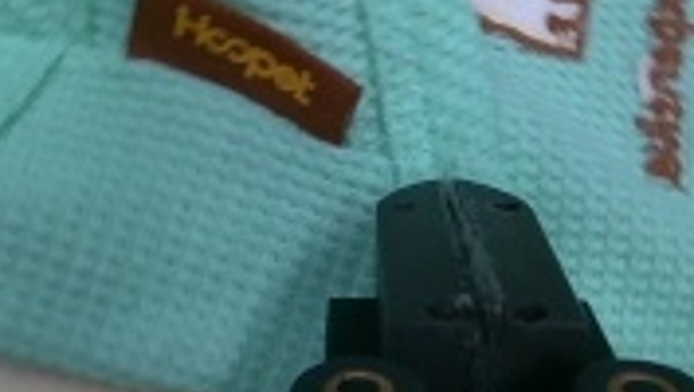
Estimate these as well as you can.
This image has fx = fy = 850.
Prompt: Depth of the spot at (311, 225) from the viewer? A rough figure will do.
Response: ~10 cm

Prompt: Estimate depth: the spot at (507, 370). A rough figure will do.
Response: ~7 cm

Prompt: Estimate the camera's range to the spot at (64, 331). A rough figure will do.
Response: ~10 cm

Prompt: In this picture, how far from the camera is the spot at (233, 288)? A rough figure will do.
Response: ~10 cm

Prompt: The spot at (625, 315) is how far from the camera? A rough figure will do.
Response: ~10 cm

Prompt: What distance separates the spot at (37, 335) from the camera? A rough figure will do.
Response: ~10 cm

